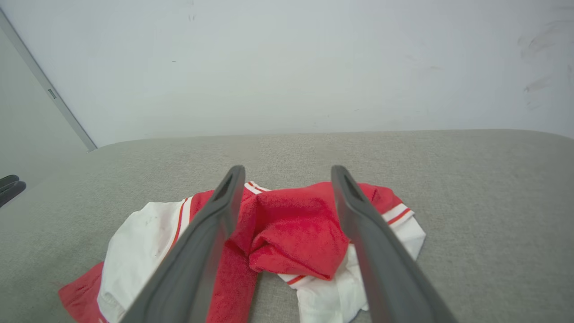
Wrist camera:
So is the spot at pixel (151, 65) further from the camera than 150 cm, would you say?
No

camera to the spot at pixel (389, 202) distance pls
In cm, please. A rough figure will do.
Approx. 23 cm

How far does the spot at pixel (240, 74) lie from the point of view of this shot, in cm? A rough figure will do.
Approx. 57 cm

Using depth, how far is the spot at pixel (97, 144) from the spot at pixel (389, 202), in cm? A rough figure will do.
Approx. 114 cm

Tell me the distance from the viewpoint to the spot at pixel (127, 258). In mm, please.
Approx. 221 mm

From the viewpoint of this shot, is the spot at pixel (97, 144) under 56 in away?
Yes

